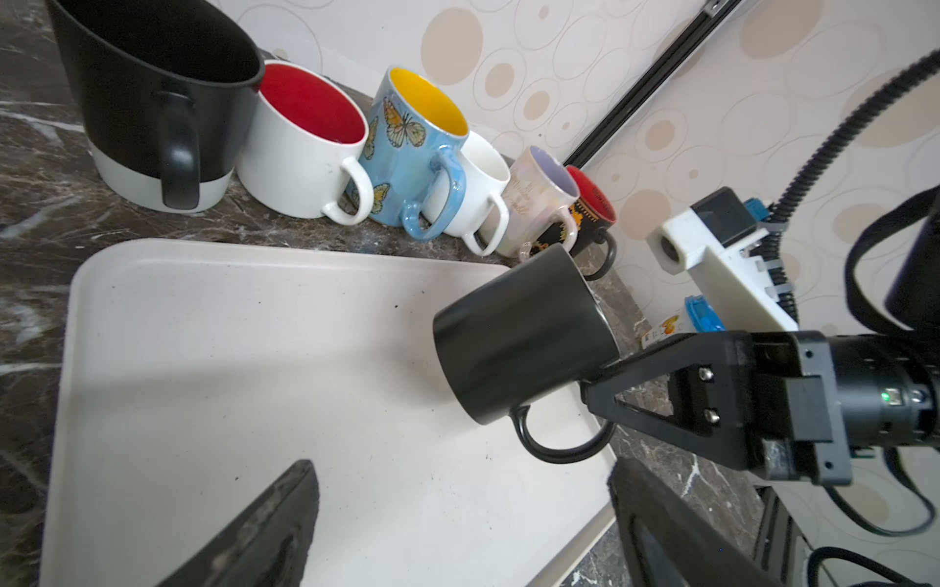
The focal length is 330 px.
(1) would sliding the gripper to the right take it further from the blue mug located at (419, 129)?
Solution: Yes.
(2) The red-lined black mug located at (592, 211) is fixed in place; which horizontal direction should the blue mug located at (419, 129) be shifted to reach it?
Solution: Right.
(3) Okay, so there's the blue mug located at (419, 129). Is the red-lined black mug located at (592, 211) farther from the camera than that, or closer?
Solution: Farther.
(4) Can you tell me whether the gripper should move up or down in the image to get closer to the blue mug located at (419, 129)?
Solution: Up.
